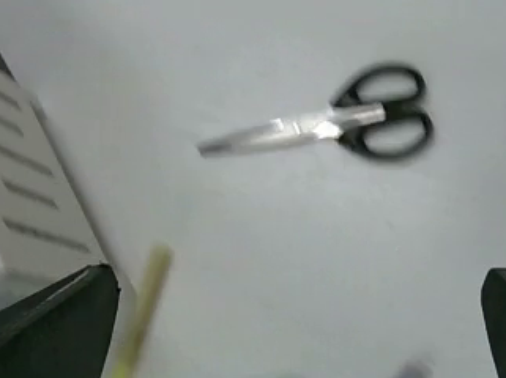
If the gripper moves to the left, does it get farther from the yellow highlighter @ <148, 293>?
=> No
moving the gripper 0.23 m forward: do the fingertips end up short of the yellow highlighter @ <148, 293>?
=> No
